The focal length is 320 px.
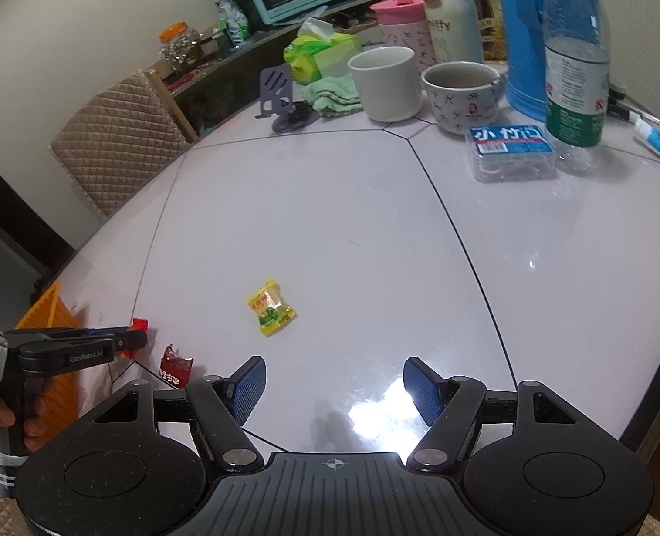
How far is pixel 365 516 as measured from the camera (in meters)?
0.040

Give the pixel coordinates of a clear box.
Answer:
(510, 150)

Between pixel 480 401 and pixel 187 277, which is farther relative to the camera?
pixel 187 277

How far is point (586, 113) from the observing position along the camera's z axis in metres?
0.196

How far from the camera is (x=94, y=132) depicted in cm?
84.5

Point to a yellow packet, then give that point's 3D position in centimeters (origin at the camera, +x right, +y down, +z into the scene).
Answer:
(270, 307), at (-4.9, 3.2, 26.5)

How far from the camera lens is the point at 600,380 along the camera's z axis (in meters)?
0.157

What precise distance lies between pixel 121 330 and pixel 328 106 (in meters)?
0.390

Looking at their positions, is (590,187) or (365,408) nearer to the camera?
(365,408)

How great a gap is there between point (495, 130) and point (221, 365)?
0.345 meters

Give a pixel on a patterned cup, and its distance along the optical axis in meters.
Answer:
(462, 96), 0.277 meters

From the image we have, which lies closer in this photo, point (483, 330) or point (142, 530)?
point (142, 530)

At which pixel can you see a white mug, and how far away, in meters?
(387, 81), 0.335 meters

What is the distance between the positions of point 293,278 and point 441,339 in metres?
0.141

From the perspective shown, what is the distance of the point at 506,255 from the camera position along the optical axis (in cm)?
23.7

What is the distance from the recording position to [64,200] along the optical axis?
3.485 feet

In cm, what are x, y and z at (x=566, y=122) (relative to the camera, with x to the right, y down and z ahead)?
(21.5, -13.8, 21.8)

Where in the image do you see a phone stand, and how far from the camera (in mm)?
(277,92), 429 mm

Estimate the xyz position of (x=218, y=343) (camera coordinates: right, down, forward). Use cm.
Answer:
(-10.2, 6.8, 27.9)

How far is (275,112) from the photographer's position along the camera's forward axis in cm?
44.3

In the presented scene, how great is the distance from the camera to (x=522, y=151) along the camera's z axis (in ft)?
0.828

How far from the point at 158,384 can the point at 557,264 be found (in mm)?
377

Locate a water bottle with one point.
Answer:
(578, 71)
